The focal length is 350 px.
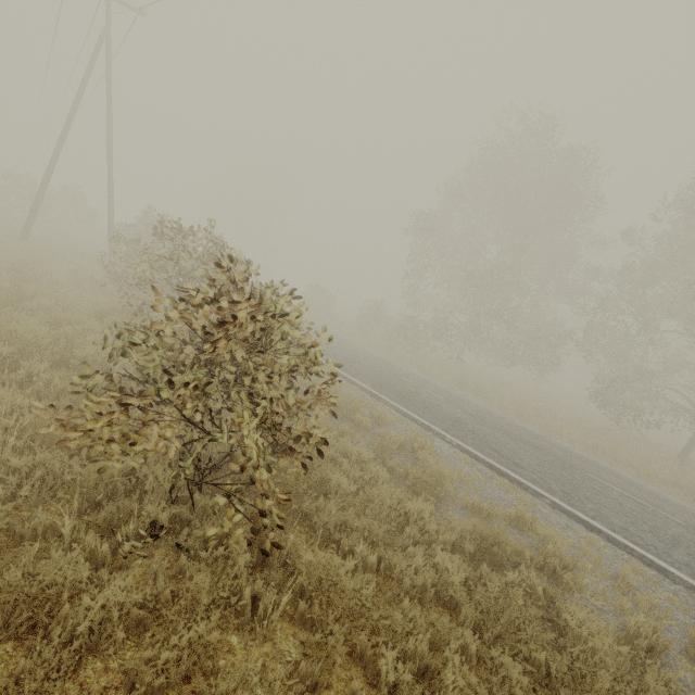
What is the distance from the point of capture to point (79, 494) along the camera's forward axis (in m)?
3.82

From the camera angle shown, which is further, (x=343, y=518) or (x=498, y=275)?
(x=498, y=275)

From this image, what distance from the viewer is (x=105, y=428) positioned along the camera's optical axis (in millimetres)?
2932

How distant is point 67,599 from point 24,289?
8920 mm

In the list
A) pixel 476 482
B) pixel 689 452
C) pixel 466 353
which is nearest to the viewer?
pixel 476 482

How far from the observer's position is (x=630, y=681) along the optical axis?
11.7ft

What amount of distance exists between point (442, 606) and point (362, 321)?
2900 centimetres

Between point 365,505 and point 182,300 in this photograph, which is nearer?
point 182,300

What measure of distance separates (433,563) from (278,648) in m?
2.44

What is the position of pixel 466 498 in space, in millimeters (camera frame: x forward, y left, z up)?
(6422, -2197, -2800)

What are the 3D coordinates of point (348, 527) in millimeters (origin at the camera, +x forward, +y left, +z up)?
(4578, -7, -2368)

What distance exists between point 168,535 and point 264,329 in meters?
2.54

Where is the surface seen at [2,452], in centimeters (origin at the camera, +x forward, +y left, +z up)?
(379, 376, -114)

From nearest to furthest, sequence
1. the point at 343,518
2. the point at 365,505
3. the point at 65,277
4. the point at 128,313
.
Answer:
the point at 343,518, the point at 365,505, the point at 128,313, the point at 65,277

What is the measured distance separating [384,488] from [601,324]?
2305 centimetres

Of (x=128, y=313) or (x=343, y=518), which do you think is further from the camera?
(x=128, y=313)

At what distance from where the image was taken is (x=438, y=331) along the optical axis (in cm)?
2433

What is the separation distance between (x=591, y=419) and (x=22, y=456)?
29.8 m

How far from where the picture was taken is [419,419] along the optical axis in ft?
34.1

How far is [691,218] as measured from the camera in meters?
16.7
